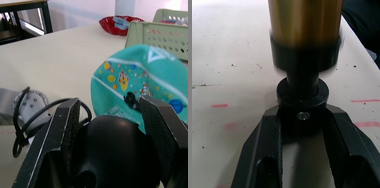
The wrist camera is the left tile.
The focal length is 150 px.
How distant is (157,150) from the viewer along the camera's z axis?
0.073 metres

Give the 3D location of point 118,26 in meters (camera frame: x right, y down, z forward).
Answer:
(0.119, -0.336, 0.751)

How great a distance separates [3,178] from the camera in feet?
0.816

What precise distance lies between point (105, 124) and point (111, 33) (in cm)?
71.7

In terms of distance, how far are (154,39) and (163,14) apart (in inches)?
9.60

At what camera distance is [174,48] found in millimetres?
481

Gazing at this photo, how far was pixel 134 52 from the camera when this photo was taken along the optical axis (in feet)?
0.810

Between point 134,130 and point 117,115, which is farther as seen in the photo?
point 117,115

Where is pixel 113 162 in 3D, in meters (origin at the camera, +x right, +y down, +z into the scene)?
(0.008, 0.029, 0.066)

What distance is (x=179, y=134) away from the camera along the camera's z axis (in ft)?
0.197

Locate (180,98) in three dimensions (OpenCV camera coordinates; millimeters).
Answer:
(115, 7, 202)

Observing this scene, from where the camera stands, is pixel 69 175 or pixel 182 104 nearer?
pixel 69 175

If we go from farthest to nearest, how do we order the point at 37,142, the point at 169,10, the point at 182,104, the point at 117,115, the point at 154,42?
the point at 169,10 > the point at 154,42 > the point at 117,115 > the point at 182,104 > the point at 37,142

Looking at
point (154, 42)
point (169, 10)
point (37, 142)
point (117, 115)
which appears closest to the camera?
point (37, 142)

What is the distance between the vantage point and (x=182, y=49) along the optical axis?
47.5 centimetres

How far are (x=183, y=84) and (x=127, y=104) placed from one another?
3.38 inches

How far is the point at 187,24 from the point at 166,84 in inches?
15.52

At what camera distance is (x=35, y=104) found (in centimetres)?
25.6

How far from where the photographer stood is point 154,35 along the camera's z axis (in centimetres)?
49.7

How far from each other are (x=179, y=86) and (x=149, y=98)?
14.4 centimetres

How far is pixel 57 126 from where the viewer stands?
6.6 centimetres

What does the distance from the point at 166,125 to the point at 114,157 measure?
26 mm

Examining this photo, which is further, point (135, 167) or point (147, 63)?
point (147, 63)
